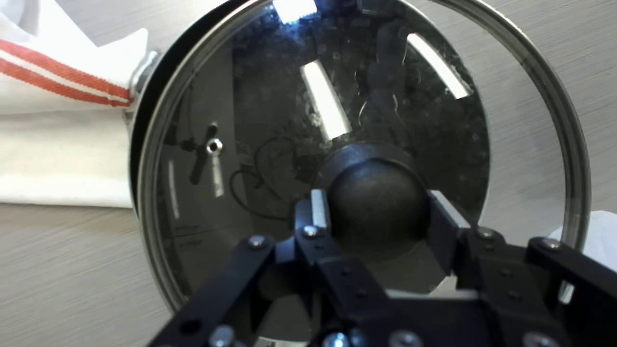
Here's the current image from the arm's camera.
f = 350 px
> depth of the knob seen at (378, 197)
(Unit: cm)
14.9
> Checking: how far is point (443, 147) from my camera right now? (Unit: cm)
19.4
> Could you estimate how far point (256, 166) is from the camera? (Unit: cm)
19.0
> Point (385, 30) or point (427, 321), which one's closer?
point (427, 321)
> Pick the nearer of point (440, 77) and point (356, 220).
point (356, 220)
> depth from camera for point (526, 206)
(Unit: cm)
37.3
